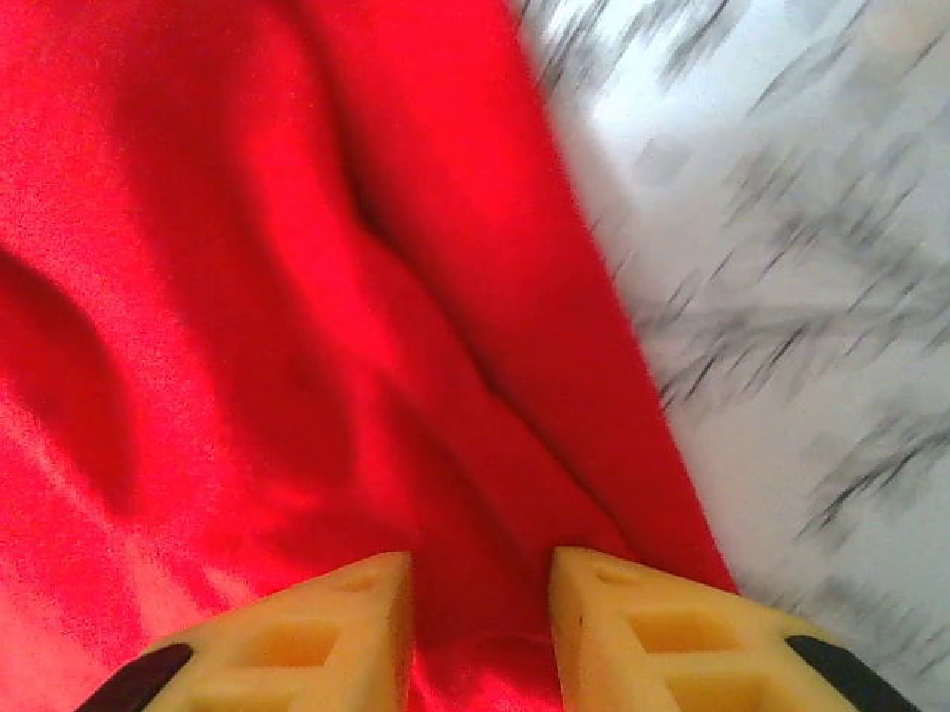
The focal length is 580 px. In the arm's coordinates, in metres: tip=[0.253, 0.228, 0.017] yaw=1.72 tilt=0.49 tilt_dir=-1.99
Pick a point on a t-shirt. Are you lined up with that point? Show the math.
T-shirt: pixel (267, 297)
Where the gripper would land: (486, 576)
Error right in the picture ≈ -0.037 m
Error up in the picture ≈ 0.045 m
Picture right, in the arm's axes = (cos(yaw), sin(yaw)) = (cos(1.72), sin(1.72)) = (-0.149, 0.989)
Picture up, in the arm's axes = (-sin(yaw), cos(yaw)) = (-0.989, -0.149)
Move = error right × picture right + error up × picture up = -0.037 × (-0.149, 0.989) + 0.045 × (-0.989, -0.149) = (-0.039, -0.043) m
New position = tip + move = (0.253, 0.228) + (-0.039, -0.043) = (0.214, 0.185) m
Distance to move = √((-0.039)² + (-0.043)²) = 0.058 m
Lined up (within 0.02 m)? 0.058 ≥ 0.02, so no
